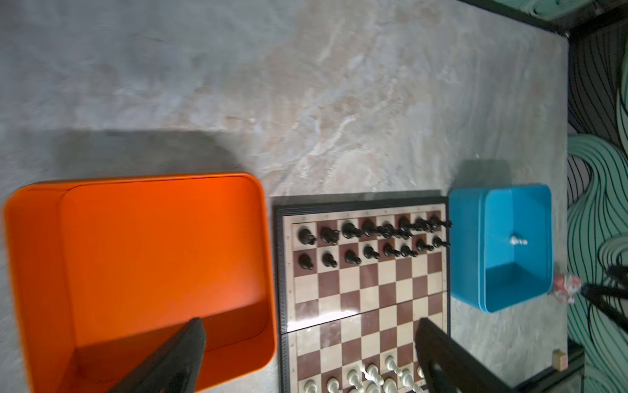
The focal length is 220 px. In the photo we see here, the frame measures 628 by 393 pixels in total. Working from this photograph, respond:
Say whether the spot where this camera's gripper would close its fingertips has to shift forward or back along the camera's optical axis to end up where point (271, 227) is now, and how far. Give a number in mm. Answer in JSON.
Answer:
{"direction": "forward", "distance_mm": 182}

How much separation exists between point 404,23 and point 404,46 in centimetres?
3.3

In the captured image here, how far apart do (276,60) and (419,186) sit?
0.904ft

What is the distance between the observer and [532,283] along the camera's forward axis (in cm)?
41.6

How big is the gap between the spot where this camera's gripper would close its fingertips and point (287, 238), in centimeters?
17.7

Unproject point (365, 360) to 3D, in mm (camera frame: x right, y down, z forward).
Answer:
(78, 208, 312)

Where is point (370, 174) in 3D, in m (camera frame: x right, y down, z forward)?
(0.089, -0.037, 0.327)

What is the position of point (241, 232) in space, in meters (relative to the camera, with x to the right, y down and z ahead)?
(-0.081, 0.033, 0.262)

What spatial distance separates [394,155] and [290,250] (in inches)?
8.29

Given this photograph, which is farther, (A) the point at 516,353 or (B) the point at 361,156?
(A) the point at 516,353

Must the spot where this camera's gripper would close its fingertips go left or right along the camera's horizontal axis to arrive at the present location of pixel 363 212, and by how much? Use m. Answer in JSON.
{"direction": "right", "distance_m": 0.074}

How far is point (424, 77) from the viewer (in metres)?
0.361

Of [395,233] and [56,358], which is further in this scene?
[395,233]

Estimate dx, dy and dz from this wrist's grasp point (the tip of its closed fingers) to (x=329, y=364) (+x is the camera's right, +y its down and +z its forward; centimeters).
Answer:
(2.7, 15.0, 19.8)

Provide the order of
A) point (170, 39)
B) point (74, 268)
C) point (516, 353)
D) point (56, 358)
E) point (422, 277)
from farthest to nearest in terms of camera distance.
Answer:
point (516, 353) → point (422, 277) → point (170, 39) → point (74, 268) → point (56, 358)

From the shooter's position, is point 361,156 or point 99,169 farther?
point 361,156

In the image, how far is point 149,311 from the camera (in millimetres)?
231

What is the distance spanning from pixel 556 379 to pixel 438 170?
1.903 feet

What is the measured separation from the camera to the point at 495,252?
0.426 m

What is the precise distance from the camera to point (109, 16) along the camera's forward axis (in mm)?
218

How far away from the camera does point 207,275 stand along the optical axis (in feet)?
0.819

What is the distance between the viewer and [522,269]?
0.435 m

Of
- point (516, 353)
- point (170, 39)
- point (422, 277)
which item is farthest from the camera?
point (516, 353)

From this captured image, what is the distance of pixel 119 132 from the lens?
0.729ft

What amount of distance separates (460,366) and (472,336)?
1.543ft

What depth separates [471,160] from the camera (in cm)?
40.3

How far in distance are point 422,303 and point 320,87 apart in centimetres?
33.6
